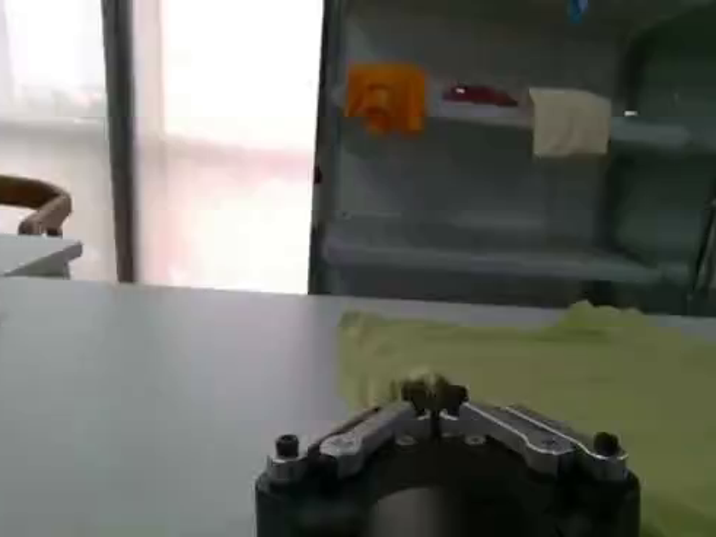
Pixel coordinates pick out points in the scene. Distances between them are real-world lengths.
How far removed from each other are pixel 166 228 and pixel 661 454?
171.1 centimetres

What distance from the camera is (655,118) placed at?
4.302 feet

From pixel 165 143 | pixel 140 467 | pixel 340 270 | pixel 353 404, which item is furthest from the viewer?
pixel 165 143

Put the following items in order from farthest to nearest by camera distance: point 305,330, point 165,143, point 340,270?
point 165,143 → point 340,270 → point 305,330

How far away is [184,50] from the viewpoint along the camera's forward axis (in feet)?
5.311

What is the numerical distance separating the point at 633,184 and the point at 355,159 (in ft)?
2.793

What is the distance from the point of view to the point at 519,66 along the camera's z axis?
1.454 metres

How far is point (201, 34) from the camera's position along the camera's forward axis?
159.9 cm

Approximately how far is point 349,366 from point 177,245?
1.485 metres

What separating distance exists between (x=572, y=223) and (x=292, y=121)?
99.5cm

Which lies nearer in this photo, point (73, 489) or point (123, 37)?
point (73, 489)

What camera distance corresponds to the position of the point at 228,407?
37.7 cm

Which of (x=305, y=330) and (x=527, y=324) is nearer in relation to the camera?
(x=305, y=330)

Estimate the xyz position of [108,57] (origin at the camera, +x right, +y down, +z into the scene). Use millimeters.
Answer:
(-797, -677, 1626)

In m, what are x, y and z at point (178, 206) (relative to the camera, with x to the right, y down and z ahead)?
(-0.622, -0.216, 1.747)

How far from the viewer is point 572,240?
1496mm

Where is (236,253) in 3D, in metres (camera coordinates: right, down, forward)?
(-0.426, -0.054, 1.765)

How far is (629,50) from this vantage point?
55.85 inches

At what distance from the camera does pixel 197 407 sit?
1.231 ft

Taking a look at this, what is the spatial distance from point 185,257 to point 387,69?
1064 mm

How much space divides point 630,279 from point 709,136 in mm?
396

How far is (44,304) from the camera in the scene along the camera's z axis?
0.552 m

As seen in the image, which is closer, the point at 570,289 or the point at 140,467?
the point at 140,467
